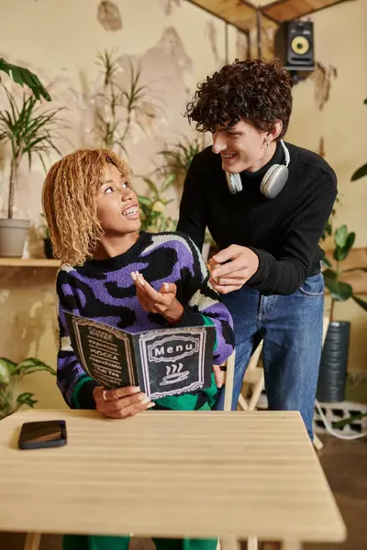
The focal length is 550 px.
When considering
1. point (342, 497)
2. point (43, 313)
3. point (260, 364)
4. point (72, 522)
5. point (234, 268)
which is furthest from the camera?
point (260, 364)

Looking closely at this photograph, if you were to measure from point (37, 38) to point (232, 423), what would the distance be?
249 centimetres

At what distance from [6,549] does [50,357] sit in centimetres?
114

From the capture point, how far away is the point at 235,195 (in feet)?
5.30

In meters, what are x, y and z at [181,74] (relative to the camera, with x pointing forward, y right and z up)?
(3.63, -0.02, 1.33)

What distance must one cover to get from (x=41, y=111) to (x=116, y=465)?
2376mm

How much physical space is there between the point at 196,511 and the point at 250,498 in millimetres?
85

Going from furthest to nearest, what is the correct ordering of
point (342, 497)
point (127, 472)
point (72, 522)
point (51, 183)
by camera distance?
point (342, 497), point (51, 183), point (127, 472), point (72, 522)

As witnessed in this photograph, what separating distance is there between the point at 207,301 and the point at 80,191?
42 centimetres

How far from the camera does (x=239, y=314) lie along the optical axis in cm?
164

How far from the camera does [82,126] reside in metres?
3.07

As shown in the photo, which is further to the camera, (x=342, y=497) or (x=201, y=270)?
(x=342, y=497)

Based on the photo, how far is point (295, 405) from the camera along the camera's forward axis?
1643mm

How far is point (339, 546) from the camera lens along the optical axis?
2.04 m

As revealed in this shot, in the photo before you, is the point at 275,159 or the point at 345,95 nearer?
the point at 275,159

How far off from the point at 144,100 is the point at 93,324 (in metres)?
2.62

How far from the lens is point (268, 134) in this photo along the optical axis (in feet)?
4.83

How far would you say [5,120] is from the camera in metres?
2.50

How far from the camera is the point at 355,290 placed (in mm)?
3797

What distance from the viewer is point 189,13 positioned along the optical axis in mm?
3645

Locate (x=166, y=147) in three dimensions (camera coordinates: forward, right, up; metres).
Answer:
(3.53, -0.11, 0.83)

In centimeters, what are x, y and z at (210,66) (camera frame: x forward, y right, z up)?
(382, 19, 146)
